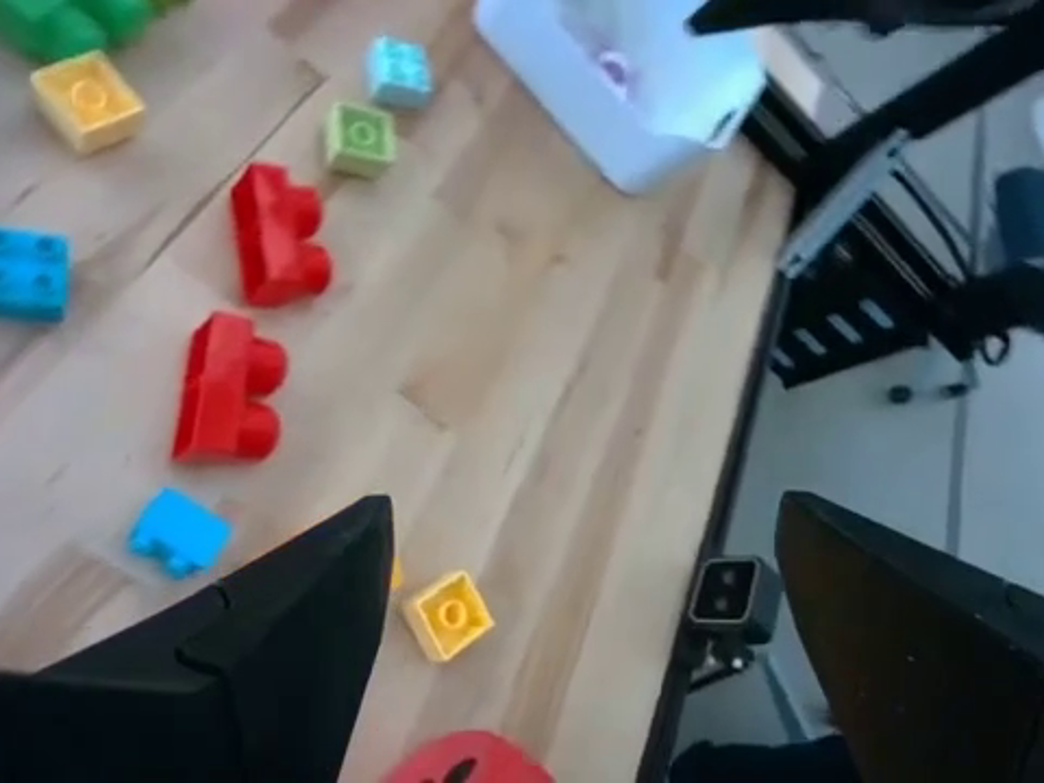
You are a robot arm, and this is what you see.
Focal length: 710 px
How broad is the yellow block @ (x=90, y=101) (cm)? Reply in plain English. About 3.7 centimeters.
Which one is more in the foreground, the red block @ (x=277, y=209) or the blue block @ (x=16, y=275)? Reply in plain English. The blue block, by the look of it.
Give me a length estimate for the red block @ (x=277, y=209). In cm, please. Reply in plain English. Looks like 6.7 centimeters.
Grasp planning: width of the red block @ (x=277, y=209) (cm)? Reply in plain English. Maybe 4.0 centimeters.
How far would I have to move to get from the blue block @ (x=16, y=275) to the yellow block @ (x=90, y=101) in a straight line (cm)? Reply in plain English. Approximately 9.2 centimeters.
